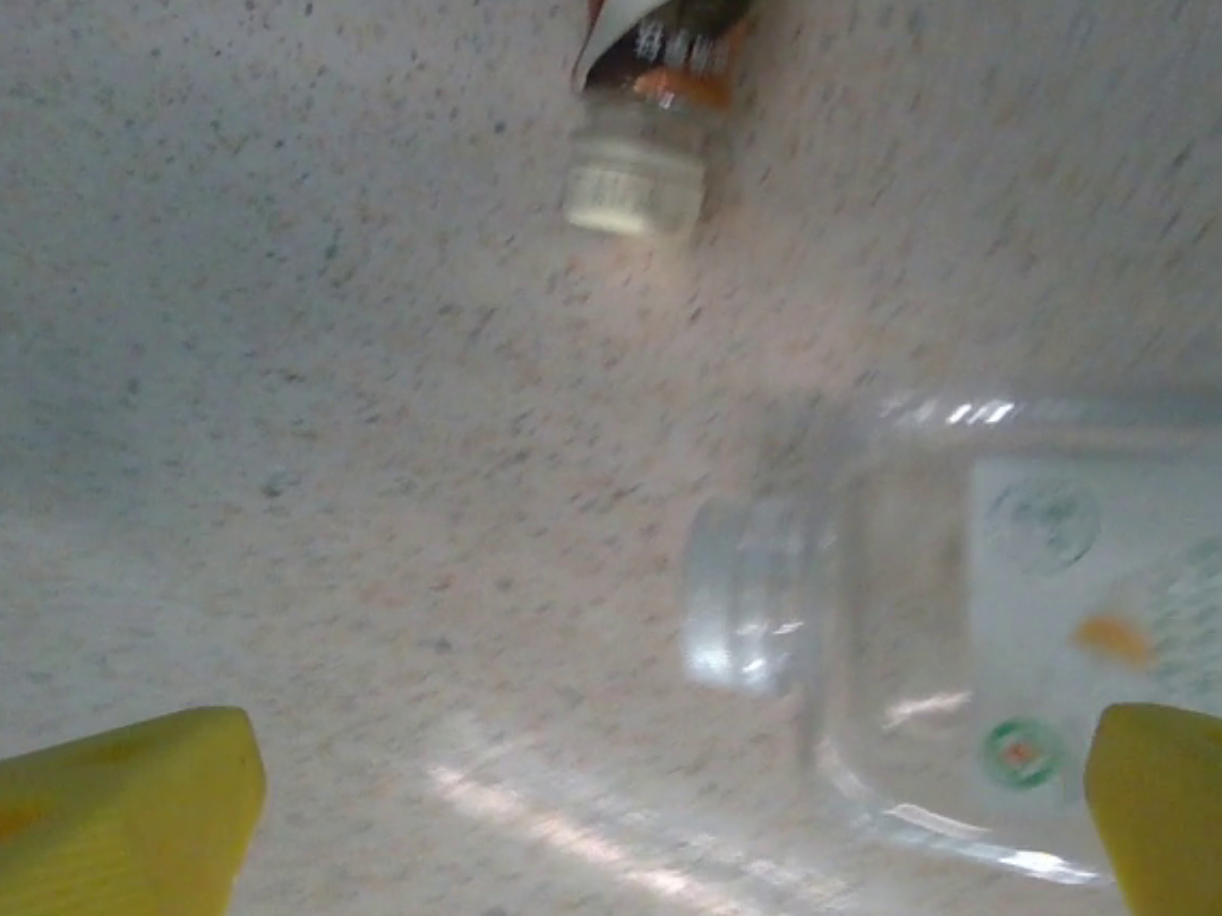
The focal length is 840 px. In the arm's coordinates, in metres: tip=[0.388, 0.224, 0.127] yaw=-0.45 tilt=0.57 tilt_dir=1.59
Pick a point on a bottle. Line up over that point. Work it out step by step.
Bottle: at (989, 568)
Where the gripper would land: (774, 630)
Offset right in the image ≈ 0.043 m
Offset up in the image ≈ 0.008 m
Image right, in the arm's axes = (cos(yaw), sin(yaw)) = (cos(-0.45), sin(-0.45)) = (0.900, -0.435)
Image up, in the arm's axes = (-sin(yaw), cos(yaw)) = (0.435, 0.900)
Move = offset right * image right + offset up * image up = 0.043 * (0.900, -0.435) + 0.008 * (0.435, 0.900) = (0.042, -0.012) m
Target = tip + move = (0.388, 0.224) + (0.042, -0.012) = (0.430, 0.212) m
Length of the move = sqrt(0.042^2 + (-0.012)^2) = 0.044 m
Already lined up (within 0.02 m)? 0.044 >= 0.02, so no
